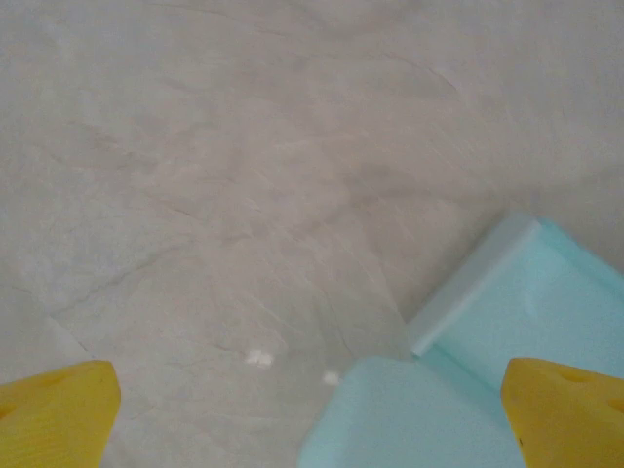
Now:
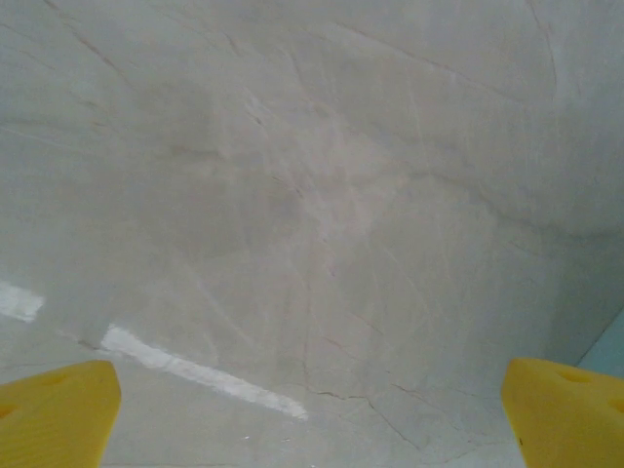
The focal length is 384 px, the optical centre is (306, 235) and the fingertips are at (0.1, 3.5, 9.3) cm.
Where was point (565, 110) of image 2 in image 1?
[479, 102]
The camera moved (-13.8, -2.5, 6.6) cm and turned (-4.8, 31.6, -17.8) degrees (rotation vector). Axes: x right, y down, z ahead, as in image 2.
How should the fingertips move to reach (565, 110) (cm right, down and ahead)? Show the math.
Match in image 1: (479, 102)
Lens distortion: small
With the camera's turn undone = (479, 102) rotated by (4.8, -31.6, 17.8) degrees = (295, 105)
Parallax in x = 295 - 565 = -270 px
Pixels from centre = 295 - 306 = -11 px
Depth = (focal length * move right - pixels from centre * move ahead) / parallax = (384 * (-13.8) - (-11) * 6.6) / (-270) = (-5299.2 - (-72.6)) / (-270) = -5226.6 / (-270) = 19.4 cm
Right of the camera ~ 13.3 cm
Down from the camera ~ -6.4 cm
Offset = (right, down, depth) - fingertips = (13.3, -6.4, 19.4) - (0.1, 3.5, 9.3) = (13.2, -9.9, 10.1) cm
Between the fingers? no
